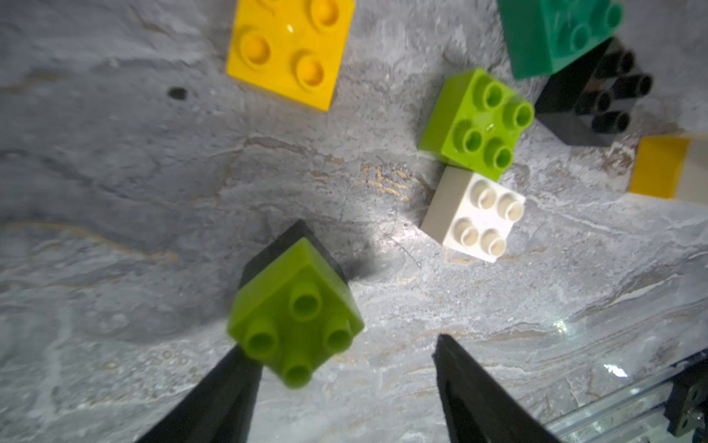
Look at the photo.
Turn this picture upside down. Is the lime brick @ (480, 117) then on the right or left of the yellow brick @ (288, 39)?
Answer:
Left.
If the yellow brick @ (288, 39) tows the lime brick @ (480, 117) behind it, which way is the pair heading in the image, left or right?
Answer:
Left.
If your eyes travel down the frame, which of the lime brick @ (480, 117) or the yellow brick @ (288, 39) is the final one they meet?
Answer:
The lime brick.
